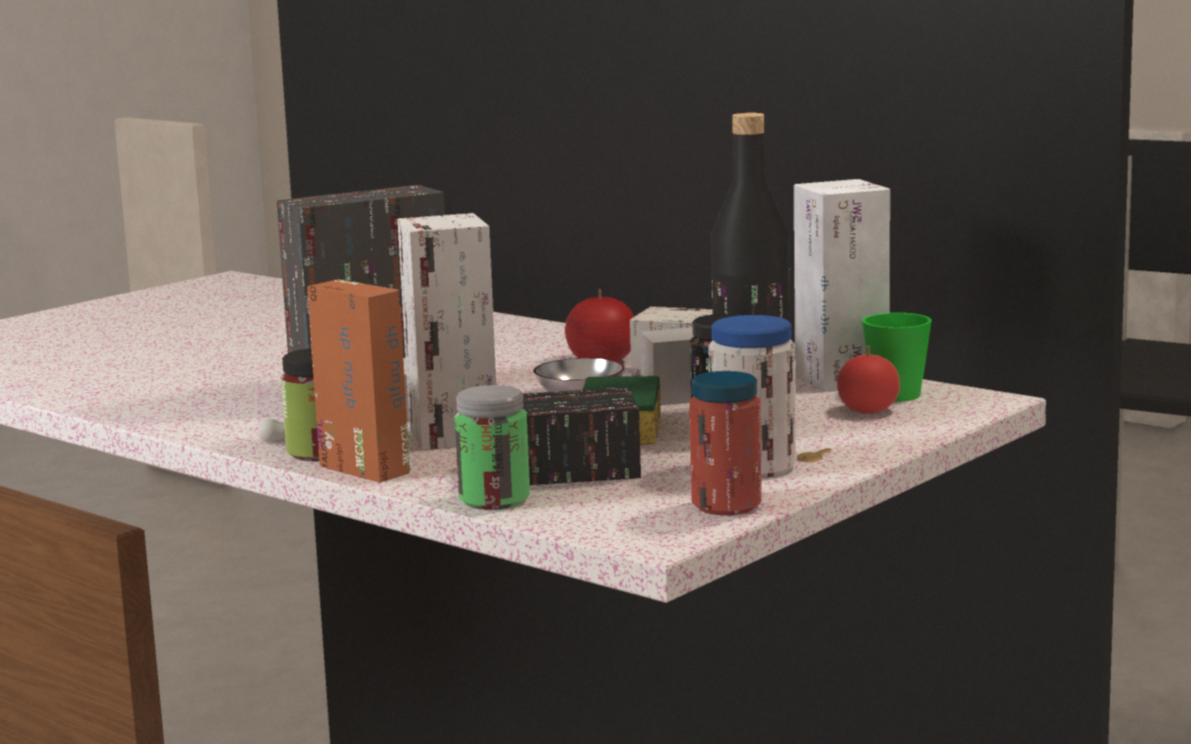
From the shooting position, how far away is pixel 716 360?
1.730 meters

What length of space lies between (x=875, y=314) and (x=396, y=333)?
21.07 inches

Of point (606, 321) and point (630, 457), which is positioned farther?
point (606, 321)

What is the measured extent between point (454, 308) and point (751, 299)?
0.938ft

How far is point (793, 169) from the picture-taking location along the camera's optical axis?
227.9 cm

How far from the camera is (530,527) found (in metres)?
1.631

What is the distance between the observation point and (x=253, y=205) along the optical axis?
651.6 cm

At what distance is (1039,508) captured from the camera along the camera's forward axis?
84.89 inches

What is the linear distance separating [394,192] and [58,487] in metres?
2.871

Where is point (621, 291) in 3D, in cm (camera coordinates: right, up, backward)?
(3.3, 10.3, -249.3)

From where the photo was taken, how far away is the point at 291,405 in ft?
6.003

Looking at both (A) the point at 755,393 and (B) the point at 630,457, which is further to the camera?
(B) the point at 630,457

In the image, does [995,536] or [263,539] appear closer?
[995,536]

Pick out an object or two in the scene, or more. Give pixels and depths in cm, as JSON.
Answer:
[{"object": "box", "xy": [837, 273], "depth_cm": 200.1}, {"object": "jar", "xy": [725, 443], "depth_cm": 162.3}]

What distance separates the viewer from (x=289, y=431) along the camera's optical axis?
184.0 cm

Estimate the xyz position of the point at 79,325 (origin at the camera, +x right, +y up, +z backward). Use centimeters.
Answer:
(-65.5, 6.0, -247.2)

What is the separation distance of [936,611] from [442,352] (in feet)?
2.473

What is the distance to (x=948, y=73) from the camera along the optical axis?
83.42 inches
